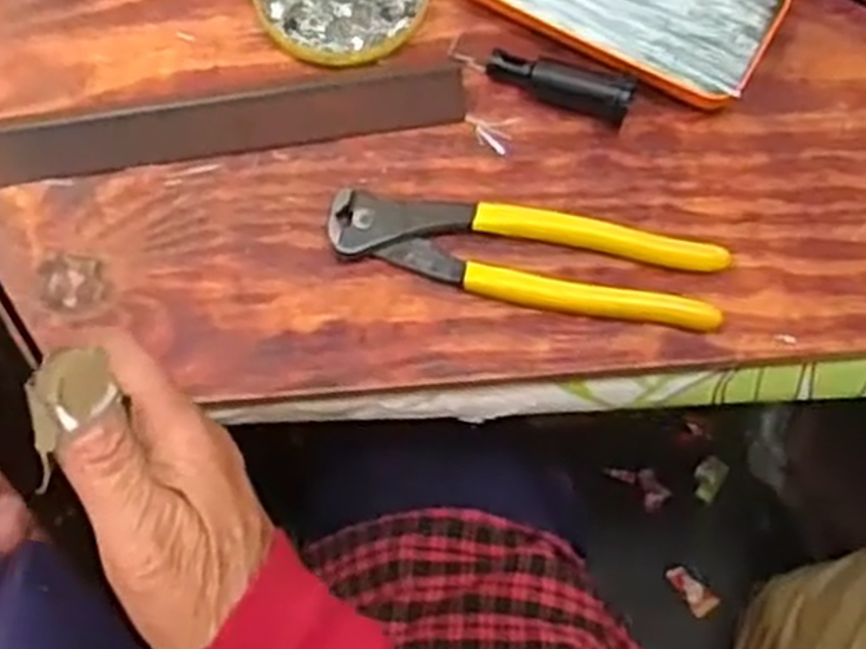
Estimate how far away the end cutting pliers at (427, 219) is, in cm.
46.6
